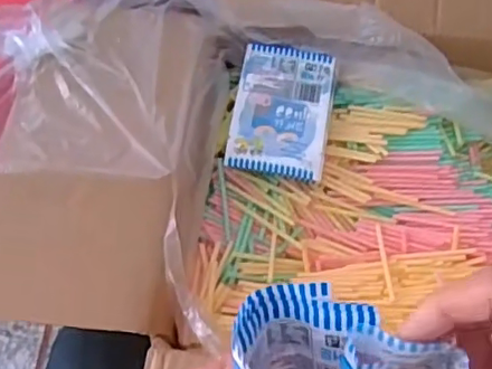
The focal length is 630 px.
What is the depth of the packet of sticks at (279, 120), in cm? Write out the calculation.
Opposite edges: (292, 46), (269, 173)
Real size ≈ 9.9 cm
Size in the image = √((292 - 269)² + (173 - 46)²) = 129 px
Distance from the camera = focal length · real size / size in the image = 630 · 9.9 / 129 = 48.3 cm
